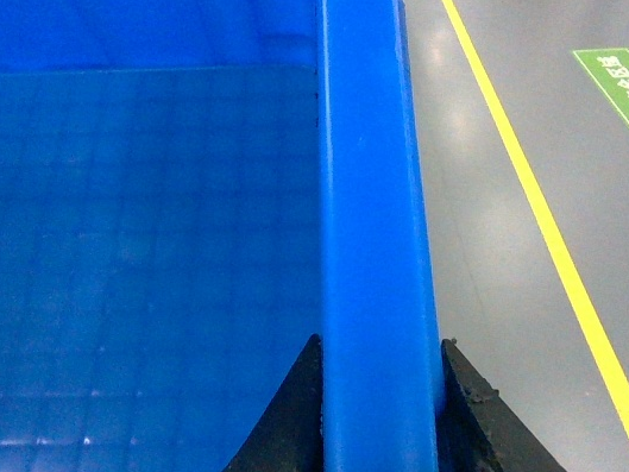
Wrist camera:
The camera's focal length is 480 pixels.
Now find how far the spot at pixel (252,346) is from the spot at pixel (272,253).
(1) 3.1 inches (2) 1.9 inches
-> 2
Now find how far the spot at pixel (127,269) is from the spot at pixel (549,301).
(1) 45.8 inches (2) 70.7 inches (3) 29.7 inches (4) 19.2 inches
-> 1
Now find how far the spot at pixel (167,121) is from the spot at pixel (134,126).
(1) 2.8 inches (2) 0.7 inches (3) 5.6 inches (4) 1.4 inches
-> 2
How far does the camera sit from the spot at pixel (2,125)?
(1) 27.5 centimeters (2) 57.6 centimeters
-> 1
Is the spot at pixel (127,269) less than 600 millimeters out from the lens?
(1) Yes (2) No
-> 1
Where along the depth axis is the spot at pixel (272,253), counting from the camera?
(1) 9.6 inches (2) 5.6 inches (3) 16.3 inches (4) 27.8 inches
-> 1
